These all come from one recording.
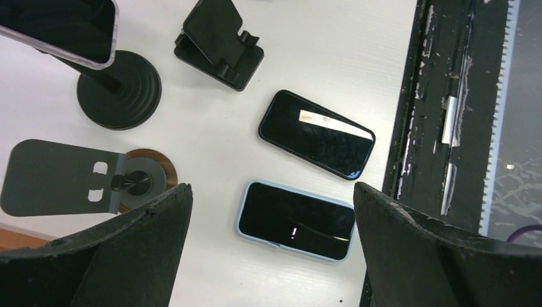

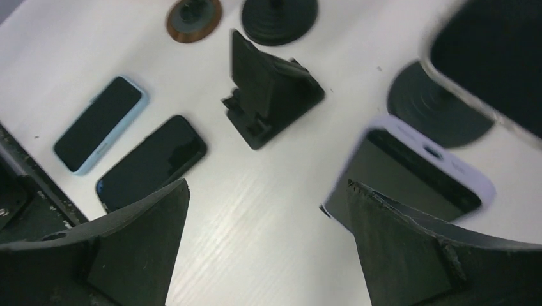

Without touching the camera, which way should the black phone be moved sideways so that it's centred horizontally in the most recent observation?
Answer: right
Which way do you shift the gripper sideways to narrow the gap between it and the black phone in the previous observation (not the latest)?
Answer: left
